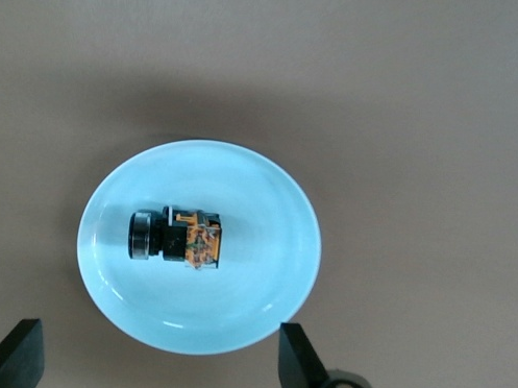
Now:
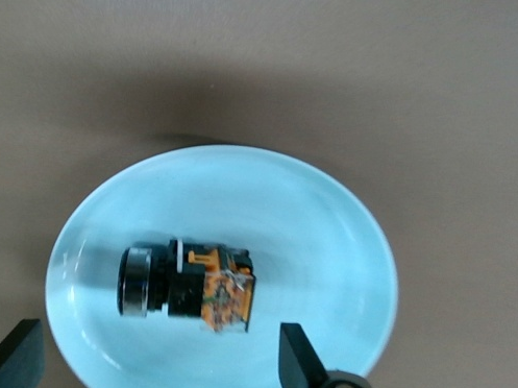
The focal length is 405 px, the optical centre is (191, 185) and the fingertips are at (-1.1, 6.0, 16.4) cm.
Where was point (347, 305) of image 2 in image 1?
[289, 253]
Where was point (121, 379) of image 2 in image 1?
[128, 310]
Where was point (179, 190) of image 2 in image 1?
[171, 171]
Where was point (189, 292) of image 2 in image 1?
[177, 240]
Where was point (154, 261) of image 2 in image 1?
[153, 220]
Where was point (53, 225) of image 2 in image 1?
[82, 199]
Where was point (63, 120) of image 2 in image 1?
[90, 122]
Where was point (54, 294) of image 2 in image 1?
[83, 246]
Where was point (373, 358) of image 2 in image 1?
[305, 291]
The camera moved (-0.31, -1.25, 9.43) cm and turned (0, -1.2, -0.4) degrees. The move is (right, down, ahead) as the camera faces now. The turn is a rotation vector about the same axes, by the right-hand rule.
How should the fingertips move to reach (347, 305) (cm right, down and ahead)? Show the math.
Match in image 1: (289, 253)
Lens distortion: small
With the camera's turn undone = (289, 253) rotated by (0, 1.2, 0.4) degrees = (298, 254)
Disparity in y = 254 - 305 = -51 px
Pixels from centre = 254 - 185 = 69 px
Depth = (focal length * move down - pixels from centre * move ahead) / disparity = (405 * (-1.25) - 69 * 9.43) / (-51) = (-506.25 - 650.67) / (-51) = -1156.92 / (-51) = 22.7 cm
Right of the camera = (x - centre x) * depth / focal length = (347 - 191) * 22.7 / 405 = 8.7 cm
Down from the camera = (y - centre y) * depth / focal length = (305 - 185) * 22.7 / 405 = 6.7 cm
From the fingertips = (right, down, depth) - fingertips = (8.7, 6.7, 22.7) - (-1.1, 6.0, 16.4) = (9.8, 0.7, 6.3) cm
Between the fingers? no
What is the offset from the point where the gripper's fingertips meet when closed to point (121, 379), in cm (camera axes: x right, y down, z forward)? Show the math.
Match in image 1: (128, 310)
Lens distortion: small
With the camera's turn undone = (128, 310) rotated by (0, 1.2, 0.4) degrees = (136, 309)
Disparity in y = 309 - 379 = -70 px
Pixels from centre = 309 - 185 = 124 px
Depth = (focal length * move down - pixels from centre * move ahead) / disparity = (405 * (-1.25) - 124 * 9.43) / (-70) = (-506.25 - 1169.32) / (-70) = -1675.57 / (-70) = 23.9 cm
Right of the camera = (x - centre x) * depth / focal length = (121 - 191) * 23.9 / 405 = -4.1 cm
Down from the camera = (y - centre y) * depth / focal length = (379 - 185) * 23.9 / 405 = 11.4 cm
From the fingertips = (right, down, depth) - fingertips = (-4.1, 11.4, 23.9) - (-1.1, 6.0, 16.4) = (-3.0, 5.4, 7.5) cm
Between the fingers? no
